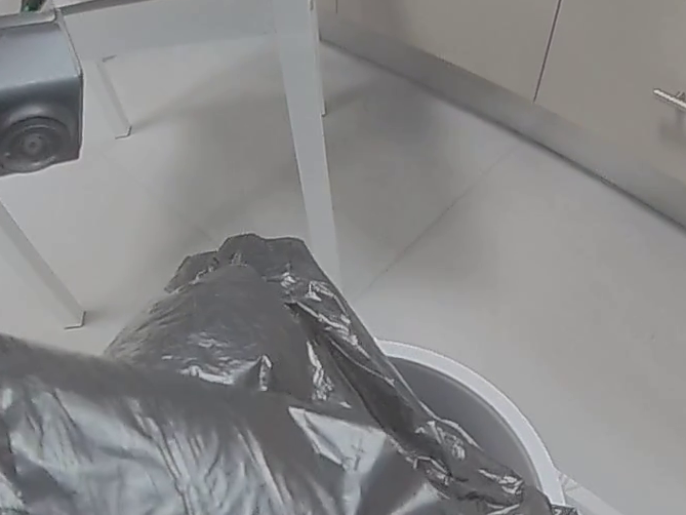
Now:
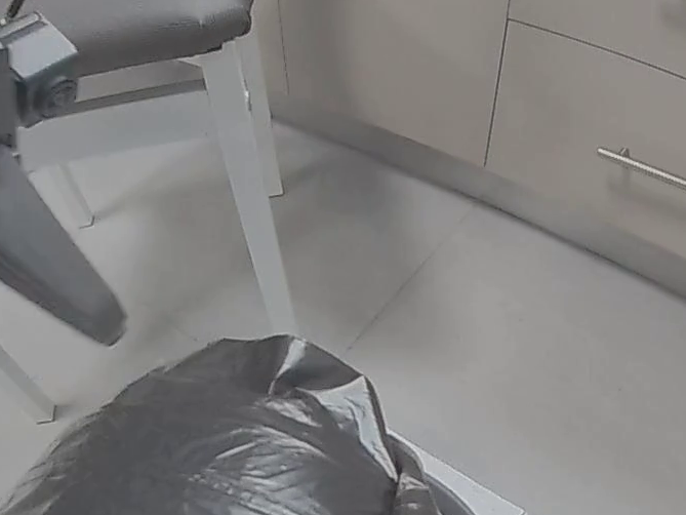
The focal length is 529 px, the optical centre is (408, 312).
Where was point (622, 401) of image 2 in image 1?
[653, 348]
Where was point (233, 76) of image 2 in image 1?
out of view
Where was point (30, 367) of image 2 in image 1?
[61, 273]
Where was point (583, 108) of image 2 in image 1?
[642, 47]
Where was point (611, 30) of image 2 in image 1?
out of view
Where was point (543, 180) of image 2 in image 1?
[594, 118]
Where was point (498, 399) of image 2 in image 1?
[530, 334]
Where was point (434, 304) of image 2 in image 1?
[472, 234]
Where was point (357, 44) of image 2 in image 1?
out of view
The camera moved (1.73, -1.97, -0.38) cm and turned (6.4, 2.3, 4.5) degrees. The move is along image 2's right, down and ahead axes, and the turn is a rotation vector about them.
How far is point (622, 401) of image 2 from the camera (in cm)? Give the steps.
Same point in image 1: (653, 348)
Lens distortion: too large to triangulate
Depth by eye ~ 62.6 cm
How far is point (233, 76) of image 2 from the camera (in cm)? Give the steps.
Same point in image 1: out of view, so can't triangulate
Depth by eye ~ 32.8 cm
